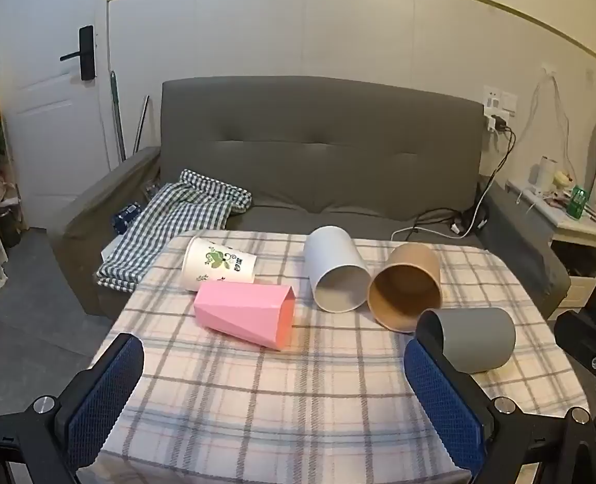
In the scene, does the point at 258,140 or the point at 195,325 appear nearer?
the point at 195,325

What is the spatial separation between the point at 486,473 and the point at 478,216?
3.687 ft

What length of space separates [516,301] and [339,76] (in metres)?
0.915

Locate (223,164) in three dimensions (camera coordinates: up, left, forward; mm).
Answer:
(268, 254, 1049)

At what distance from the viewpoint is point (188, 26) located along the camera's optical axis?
92.7 cm

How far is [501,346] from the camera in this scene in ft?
0.861

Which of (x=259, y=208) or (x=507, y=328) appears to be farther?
(x=259, y=208)

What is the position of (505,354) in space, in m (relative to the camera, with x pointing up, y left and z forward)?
(-0.115, -0.218, 0.265)

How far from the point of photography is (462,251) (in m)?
0.516

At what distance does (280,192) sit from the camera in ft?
3.505

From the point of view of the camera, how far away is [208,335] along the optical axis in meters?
0.326

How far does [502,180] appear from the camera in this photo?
112.4 cm

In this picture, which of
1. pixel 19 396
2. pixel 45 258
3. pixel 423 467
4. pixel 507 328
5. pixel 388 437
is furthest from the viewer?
pixel 45 258

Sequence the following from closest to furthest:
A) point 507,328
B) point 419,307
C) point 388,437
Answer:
point 388,437
point 507,328
point 419,307

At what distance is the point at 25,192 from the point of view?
1340 millimetres

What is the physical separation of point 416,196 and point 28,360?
1.471 metres

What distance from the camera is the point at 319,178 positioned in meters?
1.044

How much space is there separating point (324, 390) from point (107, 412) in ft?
0.788

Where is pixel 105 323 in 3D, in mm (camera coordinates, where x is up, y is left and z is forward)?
(-290, 680, 954)

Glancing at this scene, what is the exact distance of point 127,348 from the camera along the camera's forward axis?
89 mm

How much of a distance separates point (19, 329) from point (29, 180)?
94.6 centimetres

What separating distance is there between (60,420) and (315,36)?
45.90 inches
